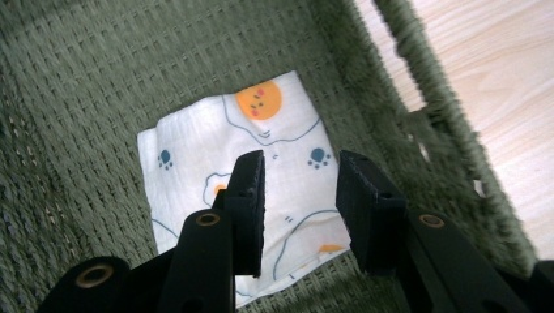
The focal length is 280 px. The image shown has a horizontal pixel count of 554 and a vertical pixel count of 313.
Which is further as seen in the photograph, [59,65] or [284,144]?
[59,65]

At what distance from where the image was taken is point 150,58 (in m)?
0.234

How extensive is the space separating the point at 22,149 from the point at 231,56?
0.590 ft

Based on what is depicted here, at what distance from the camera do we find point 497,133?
0.227 meters

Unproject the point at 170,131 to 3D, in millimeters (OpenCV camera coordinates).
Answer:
(-78, -19, 208)

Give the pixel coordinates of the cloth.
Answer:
(235, 153)

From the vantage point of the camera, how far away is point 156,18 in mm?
234

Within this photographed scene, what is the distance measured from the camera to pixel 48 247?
0.204m

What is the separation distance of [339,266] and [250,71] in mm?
173

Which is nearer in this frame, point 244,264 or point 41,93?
point 244,264

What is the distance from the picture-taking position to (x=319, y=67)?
22.9 centimetres

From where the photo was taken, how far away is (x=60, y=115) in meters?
0.236

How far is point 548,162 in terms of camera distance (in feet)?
0.739

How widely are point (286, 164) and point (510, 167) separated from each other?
18.1 cm

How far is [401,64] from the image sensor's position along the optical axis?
9.08 inches

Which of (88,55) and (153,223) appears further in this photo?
(88,55)

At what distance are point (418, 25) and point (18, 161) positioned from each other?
10.90 inches

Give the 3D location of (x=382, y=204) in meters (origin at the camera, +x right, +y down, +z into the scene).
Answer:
(0.027, 0.012, 0.073)
